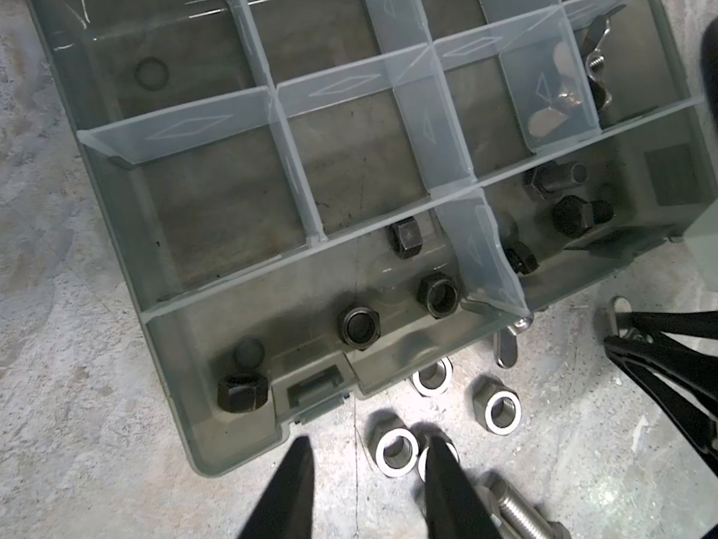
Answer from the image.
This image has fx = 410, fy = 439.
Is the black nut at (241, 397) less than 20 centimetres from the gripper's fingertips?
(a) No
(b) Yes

(b)

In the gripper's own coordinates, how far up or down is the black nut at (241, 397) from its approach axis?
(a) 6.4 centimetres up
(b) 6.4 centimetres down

(b)

